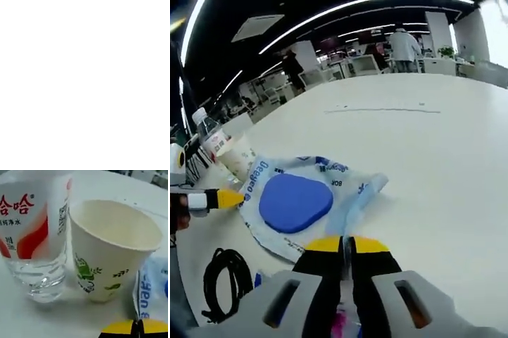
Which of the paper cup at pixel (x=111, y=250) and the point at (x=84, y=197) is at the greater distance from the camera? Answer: The point at (x=84, y=197) is deeper.
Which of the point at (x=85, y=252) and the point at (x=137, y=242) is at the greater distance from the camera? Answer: The point at (x=137, y=242) is deeper.
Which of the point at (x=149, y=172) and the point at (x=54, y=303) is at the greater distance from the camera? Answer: The point at (x=149, y=172) is deeper.
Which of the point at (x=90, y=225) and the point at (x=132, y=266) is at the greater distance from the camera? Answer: The point at (x=90, y=225) is deeper.
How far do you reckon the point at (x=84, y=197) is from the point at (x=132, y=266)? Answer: I'd say 11.6 in.
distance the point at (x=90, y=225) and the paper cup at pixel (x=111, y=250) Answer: Estimated: 2.1 in.
